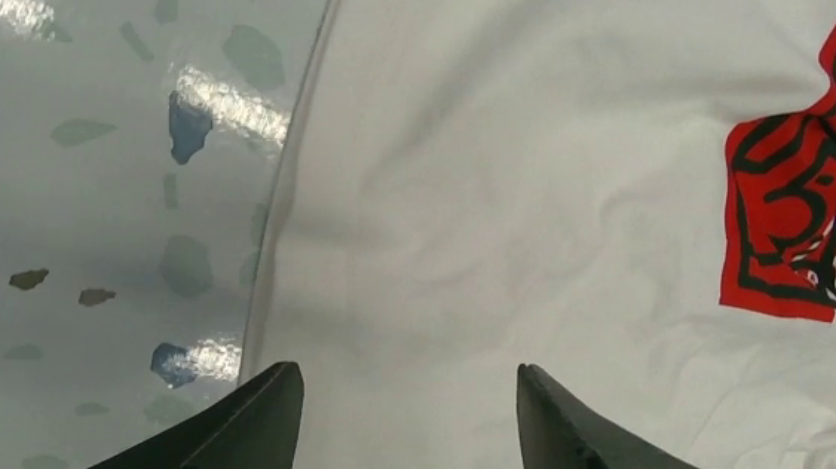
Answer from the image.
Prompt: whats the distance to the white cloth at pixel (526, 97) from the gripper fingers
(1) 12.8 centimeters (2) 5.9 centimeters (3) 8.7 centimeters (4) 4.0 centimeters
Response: (1) 12.8 centimeters

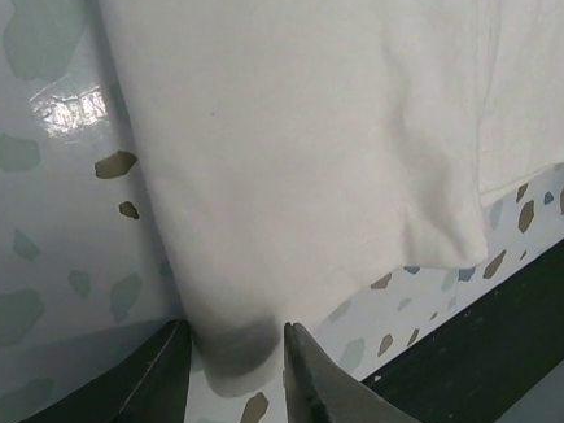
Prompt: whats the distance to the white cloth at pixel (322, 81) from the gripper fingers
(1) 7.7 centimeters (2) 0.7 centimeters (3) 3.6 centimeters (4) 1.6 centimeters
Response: (1) 7.7 centimeters

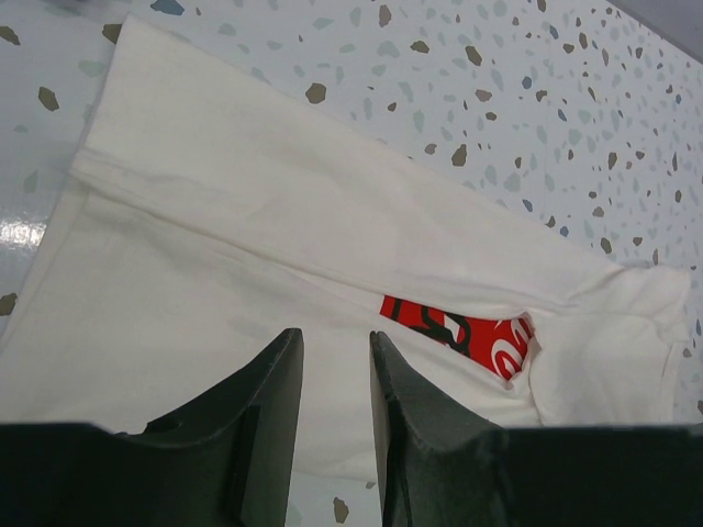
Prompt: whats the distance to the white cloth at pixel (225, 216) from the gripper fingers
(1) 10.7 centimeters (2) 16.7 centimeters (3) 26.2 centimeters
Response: (2) 16.7 centimeters

